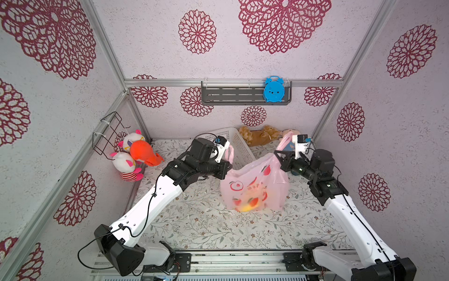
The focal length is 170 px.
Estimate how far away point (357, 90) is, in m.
0.877
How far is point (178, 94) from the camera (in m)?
1.016
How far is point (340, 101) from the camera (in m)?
1.012
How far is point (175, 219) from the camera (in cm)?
88.0
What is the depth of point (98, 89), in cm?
77.5
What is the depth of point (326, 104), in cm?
107.4
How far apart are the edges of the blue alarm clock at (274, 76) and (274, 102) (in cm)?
14.9
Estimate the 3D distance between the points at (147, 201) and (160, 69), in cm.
74.4
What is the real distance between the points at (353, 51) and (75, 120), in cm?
126.5
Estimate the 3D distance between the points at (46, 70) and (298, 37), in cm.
97.5
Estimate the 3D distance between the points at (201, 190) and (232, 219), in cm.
23.5
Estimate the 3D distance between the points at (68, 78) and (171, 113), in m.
0.541
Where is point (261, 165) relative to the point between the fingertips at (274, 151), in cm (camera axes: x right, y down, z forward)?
-5.1, 6.0, 0.8
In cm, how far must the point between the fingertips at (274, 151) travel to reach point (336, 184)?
25.9
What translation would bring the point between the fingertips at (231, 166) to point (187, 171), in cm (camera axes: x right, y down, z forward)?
-13.2, -0.1, -22.9
